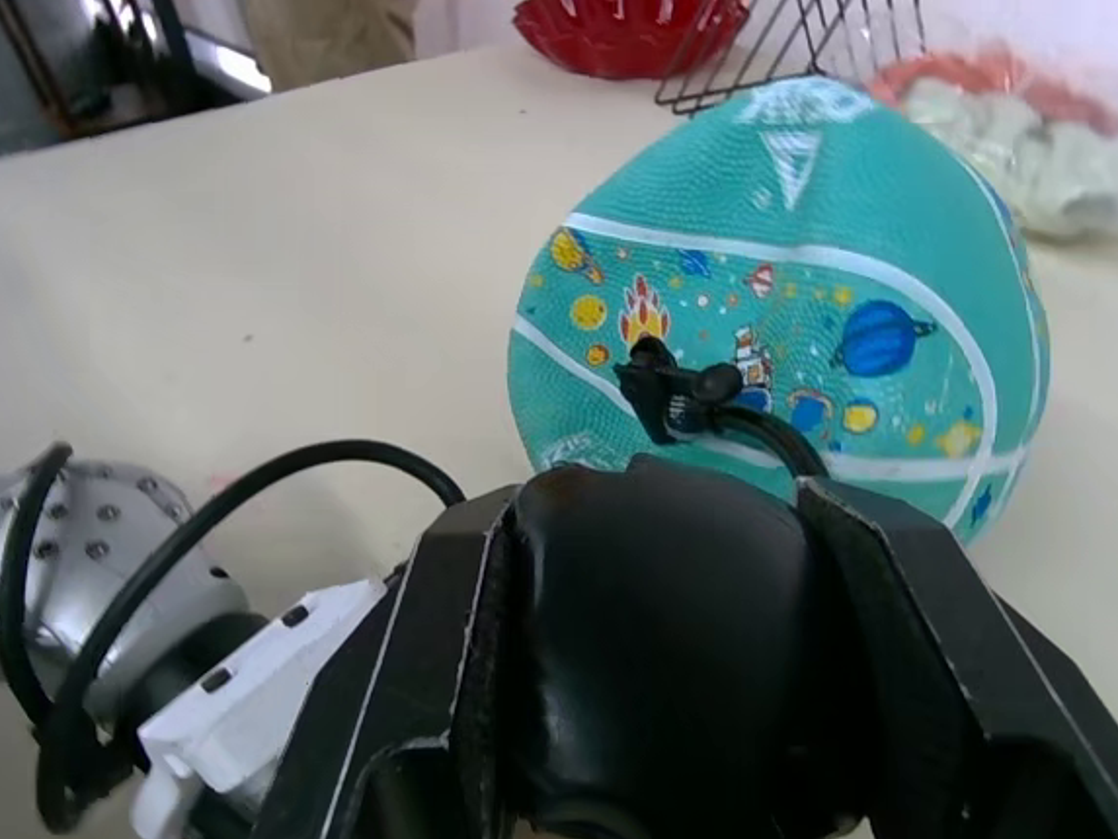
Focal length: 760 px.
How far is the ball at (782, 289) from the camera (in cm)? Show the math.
Actual size ≈ 16.3 cm
Edge pixels: (544, 249), (1046, 334)
Size in the image = √((1046 − 544)² + (334 − 249)²) = 509 px
Distance = focal length × actual size ÷ size in the image = 760 × 16.3 ÷ 509 = 24.3 cm
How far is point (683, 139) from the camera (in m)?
0.254
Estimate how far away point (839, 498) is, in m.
0.081
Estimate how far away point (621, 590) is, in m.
0.073
